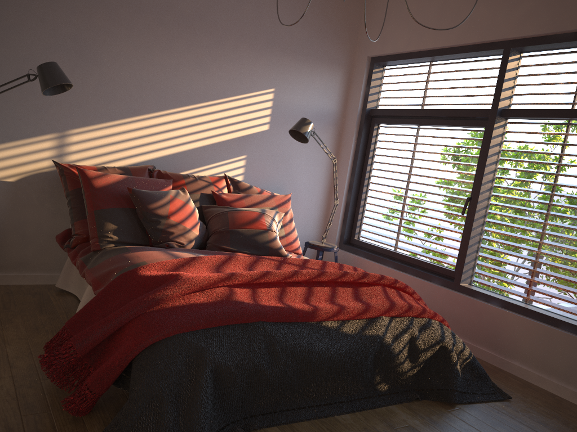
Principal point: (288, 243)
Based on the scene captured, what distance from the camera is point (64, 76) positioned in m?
3.08

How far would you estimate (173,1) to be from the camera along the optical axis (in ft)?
13.0

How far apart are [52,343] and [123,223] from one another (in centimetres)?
114

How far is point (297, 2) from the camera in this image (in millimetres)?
4560

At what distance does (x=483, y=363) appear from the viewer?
364 centimetres

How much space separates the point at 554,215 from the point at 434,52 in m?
1.75

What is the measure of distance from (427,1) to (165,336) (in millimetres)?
3708

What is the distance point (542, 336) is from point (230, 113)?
305cm

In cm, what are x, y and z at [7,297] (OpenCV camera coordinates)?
(-197, 38, 349)

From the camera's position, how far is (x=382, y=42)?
15.5 ft

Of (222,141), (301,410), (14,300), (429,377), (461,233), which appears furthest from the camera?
(222,141)

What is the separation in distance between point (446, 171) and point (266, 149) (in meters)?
1.65

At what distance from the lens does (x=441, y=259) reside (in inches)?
169

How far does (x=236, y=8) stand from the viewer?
14.0 feet

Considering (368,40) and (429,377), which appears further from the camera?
(368,40)

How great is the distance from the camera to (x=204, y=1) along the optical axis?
4.10 m

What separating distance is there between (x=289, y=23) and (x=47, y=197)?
260 centimetres

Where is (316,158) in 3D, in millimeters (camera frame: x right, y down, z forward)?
(289, -859, 5061)

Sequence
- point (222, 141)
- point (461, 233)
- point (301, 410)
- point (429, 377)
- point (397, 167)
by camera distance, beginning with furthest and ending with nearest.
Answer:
1. point (397, 167)
2. point (222, 141)
3. point (461, 233)
4. point (429, 377)
5. point (301, 410)

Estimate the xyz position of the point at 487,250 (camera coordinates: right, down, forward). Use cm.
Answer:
(157, 5, 392)

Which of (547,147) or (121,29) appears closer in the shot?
(547,147)

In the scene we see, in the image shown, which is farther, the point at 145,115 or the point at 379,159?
the point at 379,159

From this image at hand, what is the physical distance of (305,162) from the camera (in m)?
4.99
